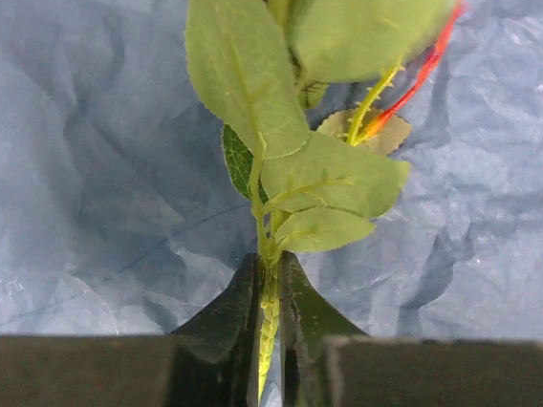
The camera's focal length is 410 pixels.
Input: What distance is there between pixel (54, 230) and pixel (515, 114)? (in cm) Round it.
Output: 15
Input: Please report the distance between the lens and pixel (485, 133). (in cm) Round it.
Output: 13
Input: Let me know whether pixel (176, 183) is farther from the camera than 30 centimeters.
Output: No
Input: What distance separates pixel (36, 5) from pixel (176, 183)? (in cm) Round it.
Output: 6
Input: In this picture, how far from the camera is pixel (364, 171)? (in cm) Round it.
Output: 11
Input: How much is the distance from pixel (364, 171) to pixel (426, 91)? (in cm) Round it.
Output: 3
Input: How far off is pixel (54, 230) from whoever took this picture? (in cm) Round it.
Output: 13
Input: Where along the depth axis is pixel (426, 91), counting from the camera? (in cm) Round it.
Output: 12
